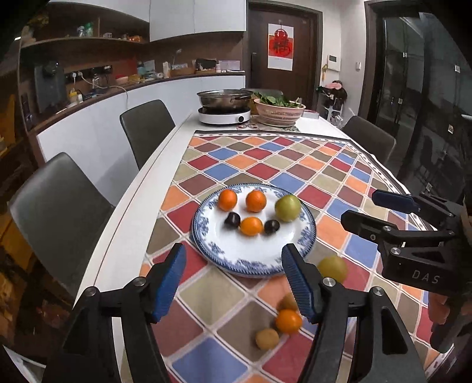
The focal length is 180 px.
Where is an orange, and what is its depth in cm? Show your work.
Pixel: (256, 201)
Endpoints: (256, 189), (256, 212)
Size in the image = 212 - 189 = 23 px
Physical size ≈ 4.1 cm
Depth = focal length * physical size / size in the image = 180 * 4.1 / 23 = 32.1 cm
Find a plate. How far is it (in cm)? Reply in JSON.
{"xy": [239, 254], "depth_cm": 27.1}
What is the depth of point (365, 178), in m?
0.457
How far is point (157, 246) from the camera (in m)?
0.286
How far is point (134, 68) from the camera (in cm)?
147.3
